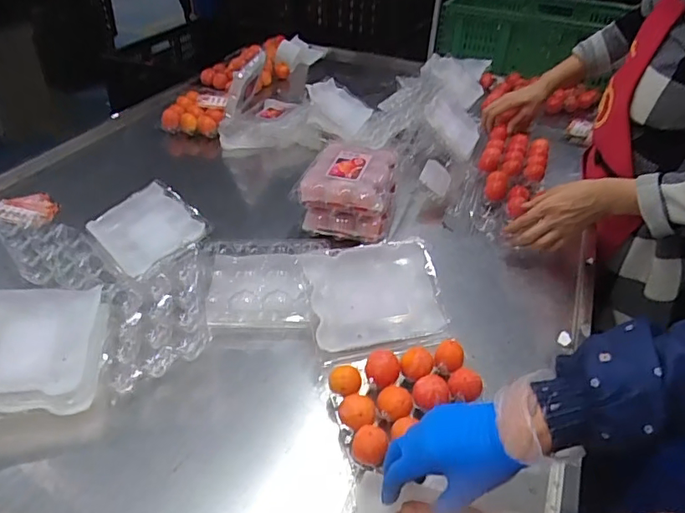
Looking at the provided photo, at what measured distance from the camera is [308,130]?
110.9 centimetres

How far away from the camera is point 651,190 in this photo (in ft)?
2.401

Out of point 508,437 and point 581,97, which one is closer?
point 508,437

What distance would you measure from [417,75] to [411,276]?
89.6 cm

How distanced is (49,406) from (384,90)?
111.8 centimetres

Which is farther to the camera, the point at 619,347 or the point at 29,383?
the point at 29,383

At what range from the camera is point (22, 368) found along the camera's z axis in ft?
2.011

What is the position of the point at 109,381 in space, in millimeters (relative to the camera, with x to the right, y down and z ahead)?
(-281, 151, 625)

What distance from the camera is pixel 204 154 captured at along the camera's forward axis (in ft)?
3.798

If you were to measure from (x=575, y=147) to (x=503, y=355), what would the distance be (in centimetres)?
69.3

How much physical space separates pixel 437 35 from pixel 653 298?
101.5 cm

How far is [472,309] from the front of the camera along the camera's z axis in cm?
78.8

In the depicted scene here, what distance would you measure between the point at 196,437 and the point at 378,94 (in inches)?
40.72

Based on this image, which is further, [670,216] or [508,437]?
[670,216]

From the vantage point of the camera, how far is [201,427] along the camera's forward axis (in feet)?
2.083

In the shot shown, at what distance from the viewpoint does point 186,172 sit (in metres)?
1.143

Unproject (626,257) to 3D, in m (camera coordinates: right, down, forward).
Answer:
(0.490, 0.002, 0.885)

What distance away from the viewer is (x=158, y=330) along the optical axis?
0.693 meters

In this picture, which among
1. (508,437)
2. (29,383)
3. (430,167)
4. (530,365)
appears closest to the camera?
(508,437)

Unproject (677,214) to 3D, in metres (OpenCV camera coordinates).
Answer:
(0.472, -0.059, 0.721)

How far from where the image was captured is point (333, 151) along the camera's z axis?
912mm

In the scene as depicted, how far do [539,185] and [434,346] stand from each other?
19.66 inches

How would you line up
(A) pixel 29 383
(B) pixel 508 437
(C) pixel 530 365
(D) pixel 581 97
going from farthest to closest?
(D) pixel 581 97 > (C) pixel 530 365 > (A) pixel 29 383 > (B) pixel 508 437
